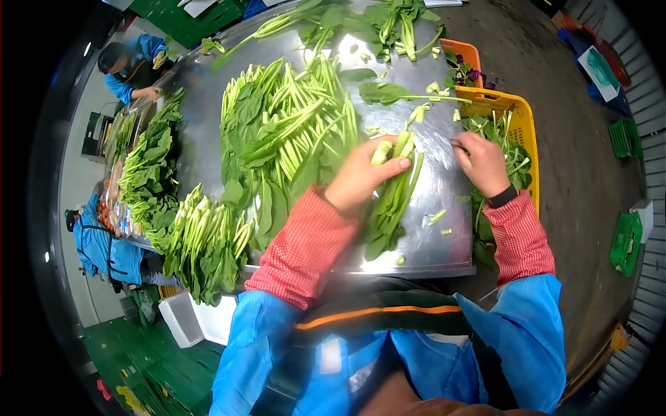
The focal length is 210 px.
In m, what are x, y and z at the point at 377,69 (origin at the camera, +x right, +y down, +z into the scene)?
(0.063, -0.405, 0.534)

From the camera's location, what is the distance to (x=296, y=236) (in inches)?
11.00

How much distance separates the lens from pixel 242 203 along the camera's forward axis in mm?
566

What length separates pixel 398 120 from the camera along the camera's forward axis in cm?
53.6

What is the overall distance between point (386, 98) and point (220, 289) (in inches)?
29.76

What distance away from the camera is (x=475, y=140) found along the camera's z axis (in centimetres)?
29.0

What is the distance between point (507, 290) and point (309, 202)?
327 millimetres

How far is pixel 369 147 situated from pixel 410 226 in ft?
0.983

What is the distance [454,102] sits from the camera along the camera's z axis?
0.502 metres

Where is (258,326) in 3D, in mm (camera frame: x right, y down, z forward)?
(-127, 155, 223)

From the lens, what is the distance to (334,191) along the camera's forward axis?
285 mm

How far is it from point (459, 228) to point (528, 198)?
25.2 centimetres

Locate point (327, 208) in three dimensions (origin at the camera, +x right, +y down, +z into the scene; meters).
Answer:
(-0.038, 0.002, 0.273)

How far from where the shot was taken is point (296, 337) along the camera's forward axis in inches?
8.88

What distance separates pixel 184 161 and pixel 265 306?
33.02 inches

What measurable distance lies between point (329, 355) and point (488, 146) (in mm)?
357

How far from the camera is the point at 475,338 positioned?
18.6 centimetres

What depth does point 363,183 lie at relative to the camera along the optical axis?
27.6 cm
